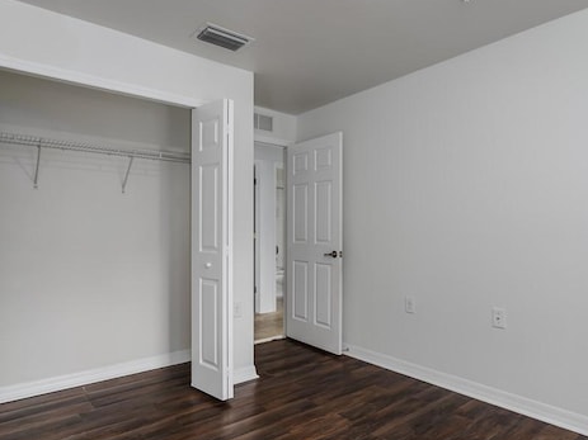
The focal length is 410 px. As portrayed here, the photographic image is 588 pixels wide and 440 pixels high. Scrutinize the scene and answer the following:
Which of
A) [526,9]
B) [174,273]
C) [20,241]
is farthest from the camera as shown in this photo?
[174,273]

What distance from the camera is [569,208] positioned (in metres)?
2.53

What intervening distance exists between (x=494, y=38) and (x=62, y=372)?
4068 mm

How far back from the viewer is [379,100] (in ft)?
12.5

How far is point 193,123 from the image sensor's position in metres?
3.30

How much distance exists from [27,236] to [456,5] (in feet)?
11.0

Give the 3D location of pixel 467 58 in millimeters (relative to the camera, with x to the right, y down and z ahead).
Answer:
(1315, -1213, 3108)

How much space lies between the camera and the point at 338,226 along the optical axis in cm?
403

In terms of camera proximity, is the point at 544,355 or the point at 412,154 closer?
the point at 544,355

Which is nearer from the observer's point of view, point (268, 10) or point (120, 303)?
point (268, 10)

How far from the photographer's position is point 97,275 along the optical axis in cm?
343

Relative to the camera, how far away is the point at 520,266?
9.04 ft

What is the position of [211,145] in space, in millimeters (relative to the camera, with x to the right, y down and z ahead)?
(-608, -551, 3074)

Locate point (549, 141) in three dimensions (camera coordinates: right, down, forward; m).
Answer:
(1.66, -0.51, 2.65)

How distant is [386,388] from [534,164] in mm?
1956

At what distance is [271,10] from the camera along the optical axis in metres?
2.57

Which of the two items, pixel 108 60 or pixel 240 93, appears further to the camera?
pixel 240 93

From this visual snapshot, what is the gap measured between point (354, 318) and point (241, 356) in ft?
3.97

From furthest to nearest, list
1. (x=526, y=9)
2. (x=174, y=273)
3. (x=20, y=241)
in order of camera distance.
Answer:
(x=174, y=273)
(x=20, y=241)
(x=526, y=9)

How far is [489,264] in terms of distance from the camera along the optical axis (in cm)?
293

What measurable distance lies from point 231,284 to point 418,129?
2.01 m

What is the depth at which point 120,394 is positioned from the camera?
306 centimetres

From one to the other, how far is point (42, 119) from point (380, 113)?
2.80 m
